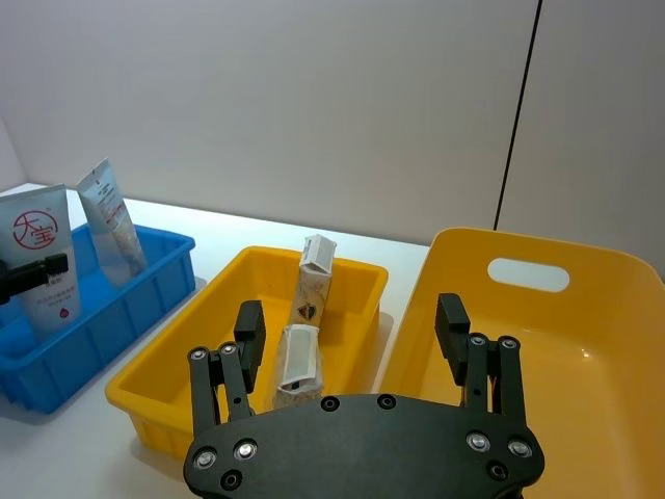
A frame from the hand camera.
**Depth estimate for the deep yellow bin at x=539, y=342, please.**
17.8 in

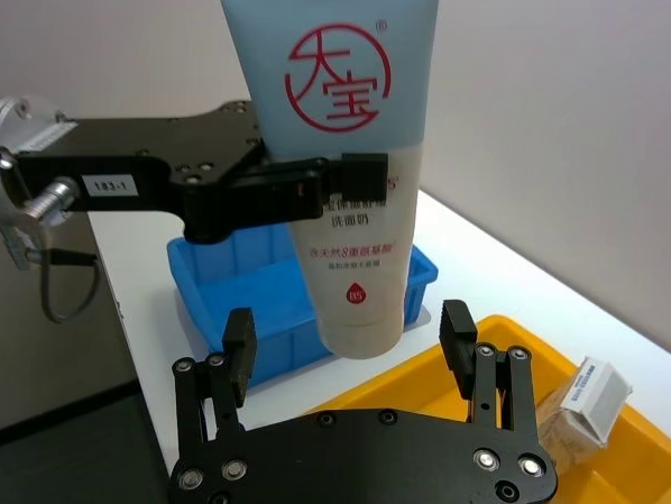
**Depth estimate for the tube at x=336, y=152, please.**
6.5 in

